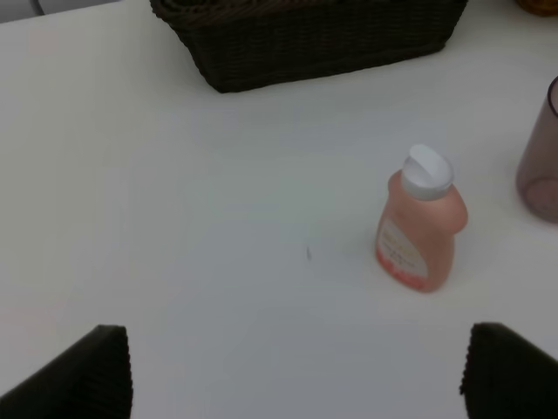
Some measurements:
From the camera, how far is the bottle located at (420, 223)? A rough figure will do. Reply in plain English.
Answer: Roughly 311 mm from the viewpoint.
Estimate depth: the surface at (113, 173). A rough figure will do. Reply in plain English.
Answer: I'd estimate 443 mm.
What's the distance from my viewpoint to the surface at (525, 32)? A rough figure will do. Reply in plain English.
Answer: The surface at (525, 32) sits about 533 mm away.
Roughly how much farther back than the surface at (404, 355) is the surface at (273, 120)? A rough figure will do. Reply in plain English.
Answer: Around 128 mm, I think.
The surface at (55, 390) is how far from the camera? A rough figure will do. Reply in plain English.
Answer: Depth: 90 mm.
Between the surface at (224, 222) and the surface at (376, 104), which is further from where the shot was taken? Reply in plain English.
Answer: The surface at (376, 104), it's more distant.
